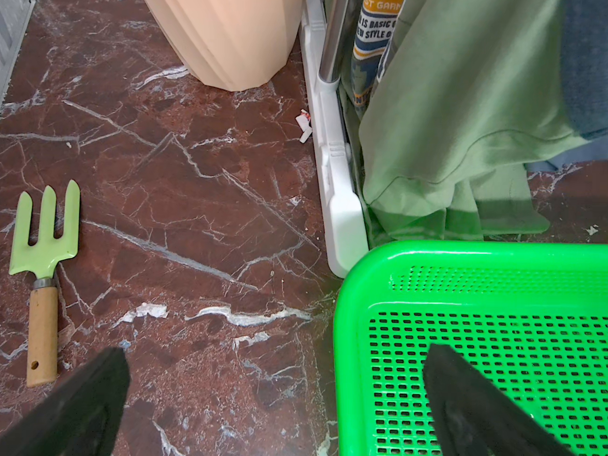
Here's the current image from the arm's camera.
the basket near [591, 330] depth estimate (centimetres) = 31.0
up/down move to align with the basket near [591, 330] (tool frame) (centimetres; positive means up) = -17.1
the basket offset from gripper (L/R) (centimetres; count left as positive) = -31.2
